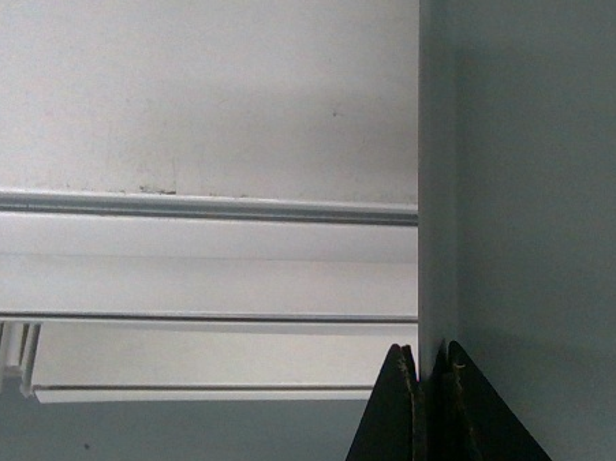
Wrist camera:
Query: Estimate how far from the lens the silver tray @ (x=605, y=173) is. (Unit: inches) Round it. Format: JSON
Result: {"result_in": 4}
Query: Estimate how far from the lens the spot at pixel (x=463, y=251) is. (Unit: inches) Round it. Format: JSON
Result: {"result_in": 4}
Query: Estimate how far from the lens the spot at pixel (x=152, y=393) is. (Unit: inches) Round it. Format: JSON
Result: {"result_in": 28}
